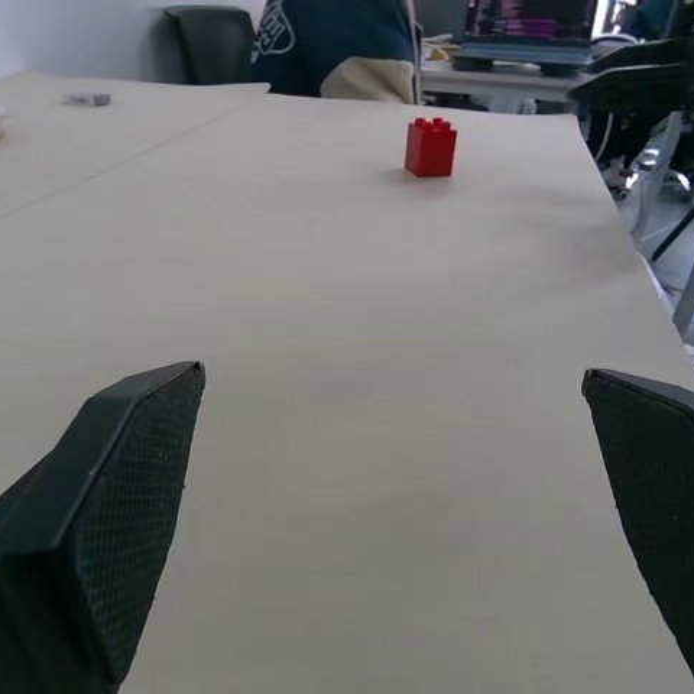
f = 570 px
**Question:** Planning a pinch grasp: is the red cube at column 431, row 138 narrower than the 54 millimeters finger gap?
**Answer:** yes

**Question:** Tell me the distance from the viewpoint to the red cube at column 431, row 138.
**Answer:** Looking through the camera, the red cube at column 431, row 138 is about 445 millimeters away.

